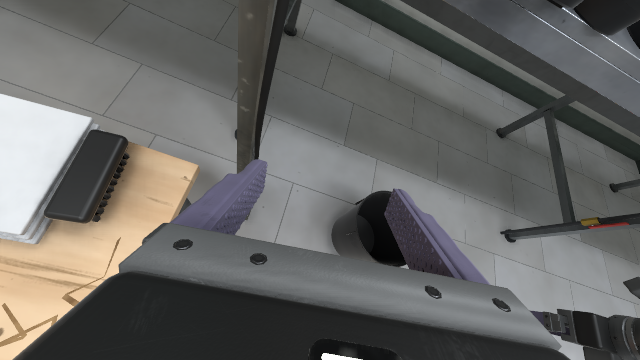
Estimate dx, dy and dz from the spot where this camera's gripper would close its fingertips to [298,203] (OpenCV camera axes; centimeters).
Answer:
(-9.3, 8.8, 78.4)

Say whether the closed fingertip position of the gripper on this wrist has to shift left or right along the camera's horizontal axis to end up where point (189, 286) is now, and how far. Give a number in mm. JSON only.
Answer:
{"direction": "left", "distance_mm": 35}

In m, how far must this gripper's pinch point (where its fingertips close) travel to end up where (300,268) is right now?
0.121

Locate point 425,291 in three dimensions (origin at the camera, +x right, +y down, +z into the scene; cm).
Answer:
(3.0, 3.2, 6.8)

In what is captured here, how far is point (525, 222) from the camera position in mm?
1355

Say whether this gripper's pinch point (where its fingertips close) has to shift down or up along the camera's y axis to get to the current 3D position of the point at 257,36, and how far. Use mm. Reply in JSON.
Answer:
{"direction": "up", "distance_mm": 149}

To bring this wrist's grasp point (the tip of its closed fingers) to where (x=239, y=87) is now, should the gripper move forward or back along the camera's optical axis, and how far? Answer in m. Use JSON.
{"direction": "forward", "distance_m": 0.125}

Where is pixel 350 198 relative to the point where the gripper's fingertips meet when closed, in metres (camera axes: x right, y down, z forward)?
(0.128, 0.074, 0.866)

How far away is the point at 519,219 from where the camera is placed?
1347 mm

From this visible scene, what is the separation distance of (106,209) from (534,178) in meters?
2.021

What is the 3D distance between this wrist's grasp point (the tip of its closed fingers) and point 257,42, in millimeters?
172

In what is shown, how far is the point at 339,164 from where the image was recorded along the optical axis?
1.091m

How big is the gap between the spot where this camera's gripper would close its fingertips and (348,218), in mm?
648

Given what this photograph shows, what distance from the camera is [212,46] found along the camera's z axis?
3.552 ft

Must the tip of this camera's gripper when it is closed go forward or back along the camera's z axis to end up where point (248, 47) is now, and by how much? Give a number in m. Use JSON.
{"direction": "forward", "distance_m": 0.066}

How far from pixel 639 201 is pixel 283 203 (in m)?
2.732

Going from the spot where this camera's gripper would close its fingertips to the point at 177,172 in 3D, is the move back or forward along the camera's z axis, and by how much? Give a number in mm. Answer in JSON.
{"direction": "forward", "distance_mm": 117}

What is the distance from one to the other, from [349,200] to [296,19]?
0.924 meters

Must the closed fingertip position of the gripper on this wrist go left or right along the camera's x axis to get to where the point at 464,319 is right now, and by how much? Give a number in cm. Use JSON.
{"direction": "right", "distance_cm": 3.1}

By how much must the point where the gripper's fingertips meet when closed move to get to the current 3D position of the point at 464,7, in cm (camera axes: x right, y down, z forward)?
(13.4, -17.4, 4.7)
